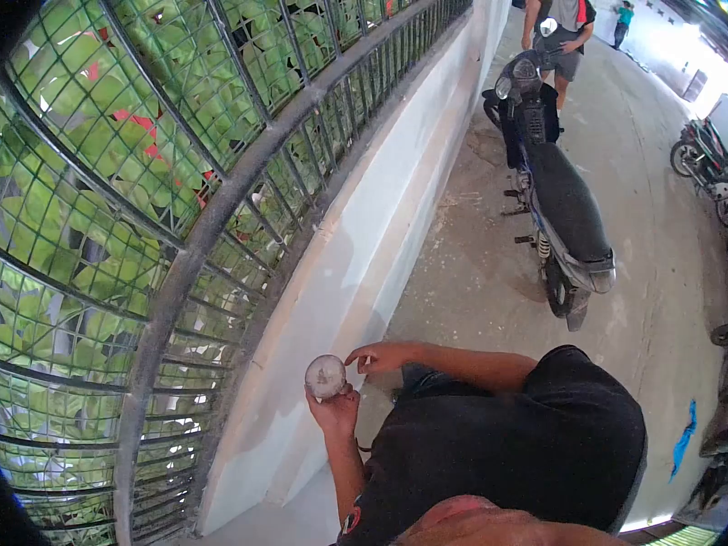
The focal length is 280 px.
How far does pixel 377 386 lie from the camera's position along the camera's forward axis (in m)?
1.461

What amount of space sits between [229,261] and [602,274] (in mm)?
1138

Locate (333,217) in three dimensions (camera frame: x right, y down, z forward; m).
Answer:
(-0.070, -0.128, 0.634)

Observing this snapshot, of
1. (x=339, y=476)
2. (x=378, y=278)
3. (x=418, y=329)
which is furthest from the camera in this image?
(x=418, y=329)

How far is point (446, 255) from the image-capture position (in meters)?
1.645

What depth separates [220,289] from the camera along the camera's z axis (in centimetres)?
45.6

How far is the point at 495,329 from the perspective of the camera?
1.444m

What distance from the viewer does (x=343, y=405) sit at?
0.522 meters

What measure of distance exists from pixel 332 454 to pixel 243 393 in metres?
0.219

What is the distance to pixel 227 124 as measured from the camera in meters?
0.307

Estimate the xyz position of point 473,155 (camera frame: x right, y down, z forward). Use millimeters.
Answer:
(804, -876, 1837)

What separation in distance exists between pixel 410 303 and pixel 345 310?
0.740 metres

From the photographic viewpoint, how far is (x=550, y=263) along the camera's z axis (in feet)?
3.990

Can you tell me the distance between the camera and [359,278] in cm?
93.3

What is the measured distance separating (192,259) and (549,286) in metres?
1.637

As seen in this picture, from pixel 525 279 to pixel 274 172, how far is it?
1.553 metres

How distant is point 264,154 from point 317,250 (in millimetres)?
279

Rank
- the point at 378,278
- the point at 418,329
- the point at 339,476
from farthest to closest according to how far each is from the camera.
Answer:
the point at 418,329 > the point at 378,278 > the point at 339,476

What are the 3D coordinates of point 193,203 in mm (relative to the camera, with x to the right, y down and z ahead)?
(-235, -93, 322)

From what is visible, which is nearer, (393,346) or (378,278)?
(393,346)

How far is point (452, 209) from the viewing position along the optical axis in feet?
5.719

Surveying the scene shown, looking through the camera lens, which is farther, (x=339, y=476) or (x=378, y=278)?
(x=378, y=278)
